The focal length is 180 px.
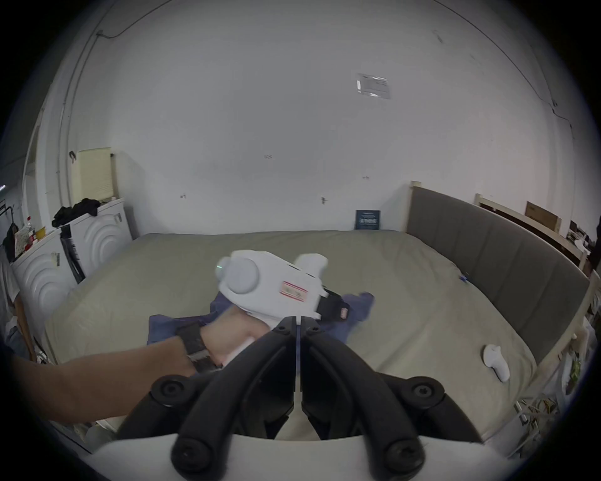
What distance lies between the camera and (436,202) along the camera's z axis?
746 mm

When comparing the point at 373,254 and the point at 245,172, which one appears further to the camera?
the point at 245,172

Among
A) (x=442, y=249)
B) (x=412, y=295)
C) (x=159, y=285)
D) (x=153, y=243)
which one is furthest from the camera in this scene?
(x=153, y=243)

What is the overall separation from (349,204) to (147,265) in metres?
1.241

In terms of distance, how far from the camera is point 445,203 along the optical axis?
0.678 meters

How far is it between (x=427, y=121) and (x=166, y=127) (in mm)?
1857

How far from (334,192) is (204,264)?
0.849 m

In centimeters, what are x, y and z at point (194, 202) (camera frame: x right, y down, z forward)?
(-74.8, -26.9, 109.1)

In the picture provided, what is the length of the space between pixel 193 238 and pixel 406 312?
1190 millimetres

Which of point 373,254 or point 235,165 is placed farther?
point 235,165

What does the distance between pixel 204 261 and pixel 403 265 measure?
0.895 m

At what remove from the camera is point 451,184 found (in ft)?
3.378

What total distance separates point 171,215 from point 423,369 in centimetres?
160.6

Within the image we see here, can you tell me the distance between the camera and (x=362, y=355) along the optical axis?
0.349m

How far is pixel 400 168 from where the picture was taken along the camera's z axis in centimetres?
100.8

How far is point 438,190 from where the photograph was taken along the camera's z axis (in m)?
1.058

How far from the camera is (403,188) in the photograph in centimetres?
106.3

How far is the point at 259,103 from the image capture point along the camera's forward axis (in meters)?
0.853

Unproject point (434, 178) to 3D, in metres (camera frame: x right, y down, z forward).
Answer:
(0.996, -0.462, 1.022)

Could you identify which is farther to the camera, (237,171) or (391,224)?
(391,224)

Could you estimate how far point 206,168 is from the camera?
39.50 inches

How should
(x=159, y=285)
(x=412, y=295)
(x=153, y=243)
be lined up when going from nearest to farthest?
(x=412, y=295), (x=159, y=285), (x=153, y=243)

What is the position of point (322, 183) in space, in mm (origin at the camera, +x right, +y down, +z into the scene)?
(138, -355, 1061)
